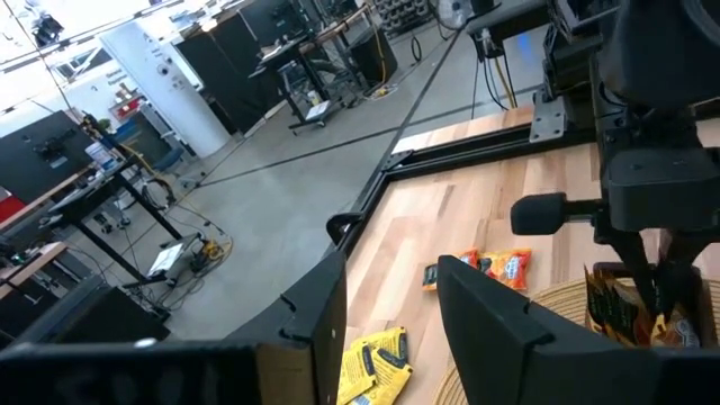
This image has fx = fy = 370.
Of the two, point (x=424, y=268) and point (x=660, y=170), the one nearest the camera is point (x=660, y=170).
Weighing point (x=684, y=44) against point (x=165, y=279) for camera distance, the nearer is point (x=684, y=44).
From where the picture was taken, point (x=181, y=138) is about 526.5 cm away.
